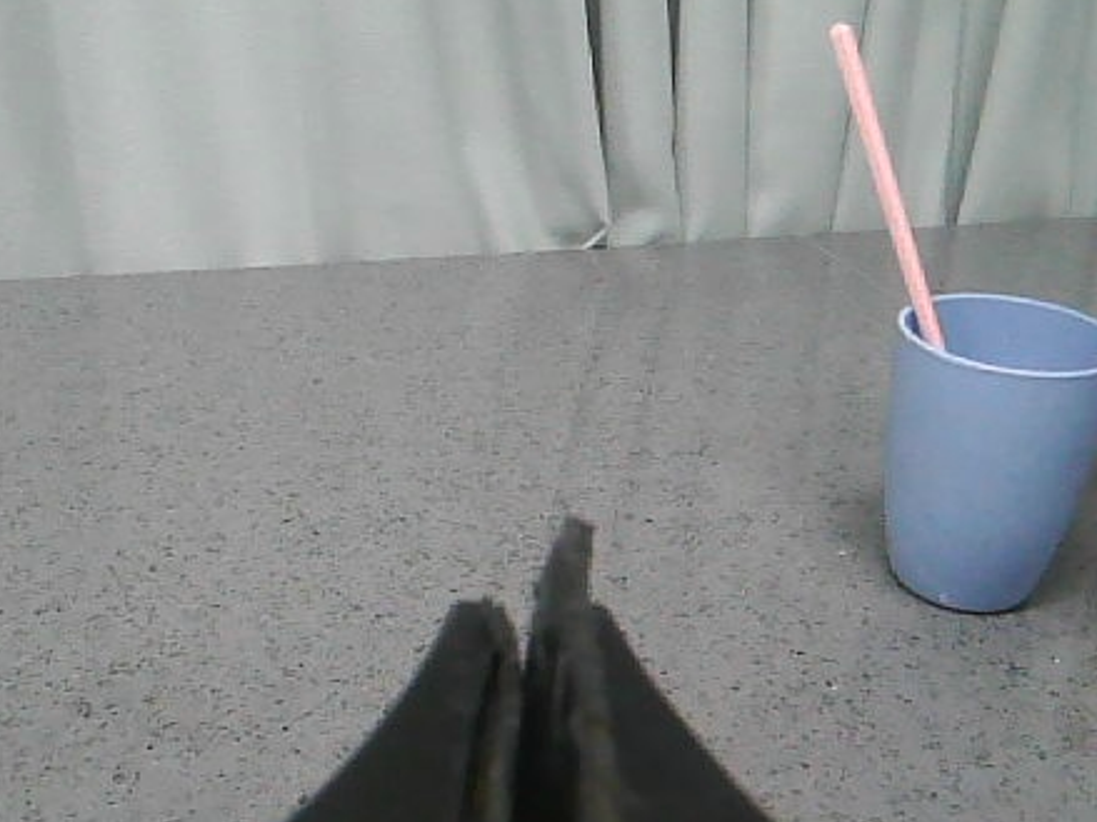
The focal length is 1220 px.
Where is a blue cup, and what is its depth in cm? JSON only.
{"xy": [998, 413], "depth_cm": 41.8}
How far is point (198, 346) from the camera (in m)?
0.68
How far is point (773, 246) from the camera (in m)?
0.88
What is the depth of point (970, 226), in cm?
94.0
